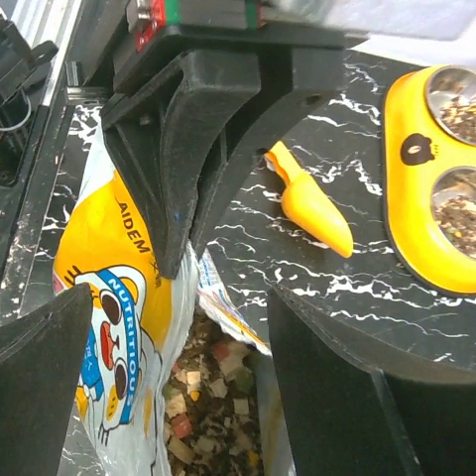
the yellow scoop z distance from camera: 47.8 cm
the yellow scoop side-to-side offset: 15.3 cm right
